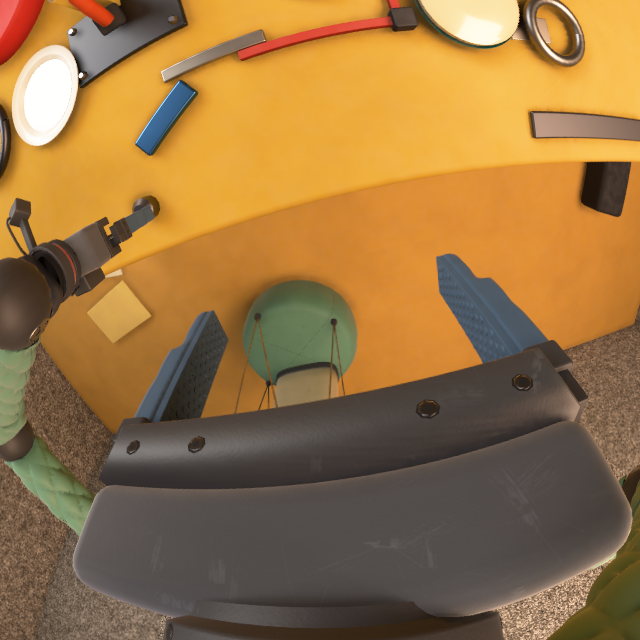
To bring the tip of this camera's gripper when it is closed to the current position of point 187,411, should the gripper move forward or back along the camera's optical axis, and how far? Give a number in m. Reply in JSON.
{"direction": "back", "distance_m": 0.041}

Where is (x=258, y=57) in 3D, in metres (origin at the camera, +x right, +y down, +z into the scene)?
(-0.090, -0.385, 0.349)

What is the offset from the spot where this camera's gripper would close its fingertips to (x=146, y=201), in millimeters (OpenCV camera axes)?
(-285, -183, 288)

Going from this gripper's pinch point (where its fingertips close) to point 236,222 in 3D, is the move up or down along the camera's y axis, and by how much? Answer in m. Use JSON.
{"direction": "up", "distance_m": 0.152}

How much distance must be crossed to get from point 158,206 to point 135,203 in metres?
0.04

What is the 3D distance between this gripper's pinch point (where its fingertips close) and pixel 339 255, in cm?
124.2

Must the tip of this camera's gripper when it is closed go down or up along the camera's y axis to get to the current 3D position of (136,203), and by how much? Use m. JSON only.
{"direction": "up", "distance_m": 0.182}

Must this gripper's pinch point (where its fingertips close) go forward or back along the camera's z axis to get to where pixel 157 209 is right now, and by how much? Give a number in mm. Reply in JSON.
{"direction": "forward", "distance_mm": 312}

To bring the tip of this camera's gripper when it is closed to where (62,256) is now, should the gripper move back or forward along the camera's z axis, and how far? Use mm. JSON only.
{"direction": "forward", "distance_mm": 92}

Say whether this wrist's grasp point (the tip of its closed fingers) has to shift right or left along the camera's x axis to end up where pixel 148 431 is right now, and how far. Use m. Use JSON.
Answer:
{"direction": "left", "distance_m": 0.047}

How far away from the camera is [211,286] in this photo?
1441 millimetres

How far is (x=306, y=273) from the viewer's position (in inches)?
55.63

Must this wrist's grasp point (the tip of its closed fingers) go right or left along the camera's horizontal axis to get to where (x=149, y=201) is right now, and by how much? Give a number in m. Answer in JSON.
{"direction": "left", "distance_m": 0.281}

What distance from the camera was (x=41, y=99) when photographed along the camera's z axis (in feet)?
1.06

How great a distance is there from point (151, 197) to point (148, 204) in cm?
2.2

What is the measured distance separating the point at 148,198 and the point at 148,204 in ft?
0.05

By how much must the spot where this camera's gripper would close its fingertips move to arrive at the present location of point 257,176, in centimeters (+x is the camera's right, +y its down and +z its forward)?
(-10.0, -21.3, 30.0)

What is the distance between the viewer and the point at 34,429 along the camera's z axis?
55.96 inches

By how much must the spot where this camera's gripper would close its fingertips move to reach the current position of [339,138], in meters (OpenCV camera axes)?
(0.027, -0.262, 0.269)

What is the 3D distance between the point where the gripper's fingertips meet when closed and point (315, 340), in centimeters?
119.5
